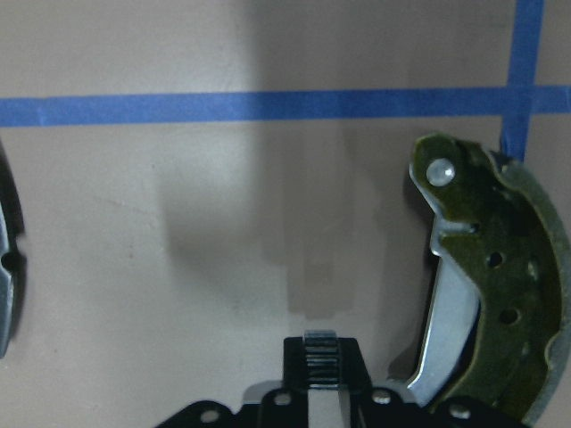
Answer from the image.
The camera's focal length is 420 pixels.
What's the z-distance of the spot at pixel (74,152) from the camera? The camera is separated from the spot at pixel (74,152) by 16.0 cm.
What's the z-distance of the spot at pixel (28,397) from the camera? The camera is separated from the spot at pixel (28,397) by 19.7 cm.
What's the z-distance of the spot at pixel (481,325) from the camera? The camera is separated from the spot at pixel (481,325) by 16.2 cm.
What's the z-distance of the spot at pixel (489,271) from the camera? The camera is separated from the spot at pixel (489,271) by 15.5 cm.
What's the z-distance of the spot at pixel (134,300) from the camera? The camera is separated from the spot at pixel (134,300) by 18.2 cm.
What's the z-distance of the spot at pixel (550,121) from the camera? The camera is separated from the spot at pixel (550,121) by 16.1 cm.
